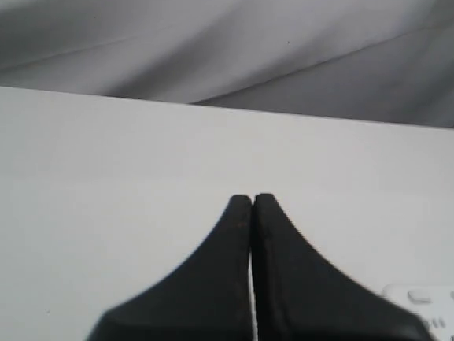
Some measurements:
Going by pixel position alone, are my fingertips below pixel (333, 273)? no
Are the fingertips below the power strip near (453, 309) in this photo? no
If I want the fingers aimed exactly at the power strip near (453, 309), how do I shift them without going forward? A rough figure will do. 16 centimetres to the right, 17 centimetres down
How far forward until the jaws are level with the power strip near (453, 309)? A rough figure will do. 14 centimetres
